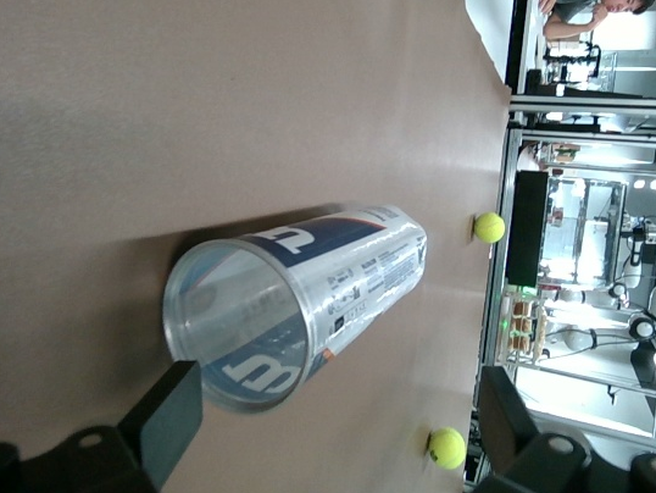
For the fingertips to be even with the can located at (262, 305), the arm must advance 0.080 m.
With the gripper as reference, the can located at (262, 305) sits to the left.
